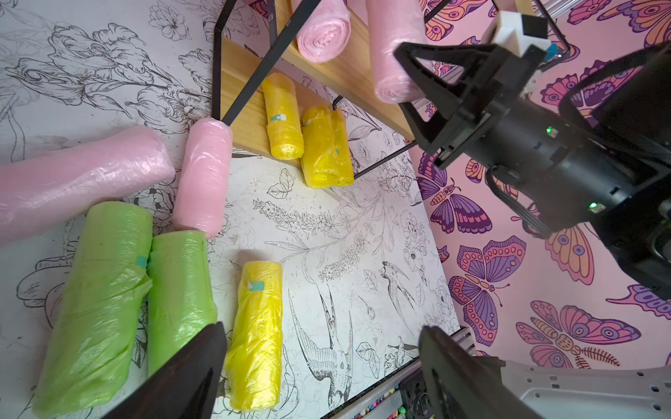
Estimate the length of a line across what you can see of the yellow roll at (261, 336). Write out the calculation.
Real size ≈ 5.3 cm
Edge pixels: (232, 335), (282, 337)
Apparent size = √((282 − 232)² + (337 − 335)²) = 50 px
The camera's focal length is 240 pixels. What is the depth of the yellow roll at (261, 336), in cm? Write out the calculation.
Distance from the camera = focal length × real size / apparent size = 240 × 5.3 / 50 = 25.4 cm
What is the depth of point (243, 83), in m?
0.400
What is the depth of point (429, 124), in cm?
24.0
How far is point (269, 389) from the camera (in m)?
0.241
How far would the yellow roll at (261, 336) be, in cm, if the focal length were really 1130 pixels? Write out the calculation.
Distance from the camera = focal length × real size / apparent size = 1130 × 5.3 / 50 = 119.8 cm
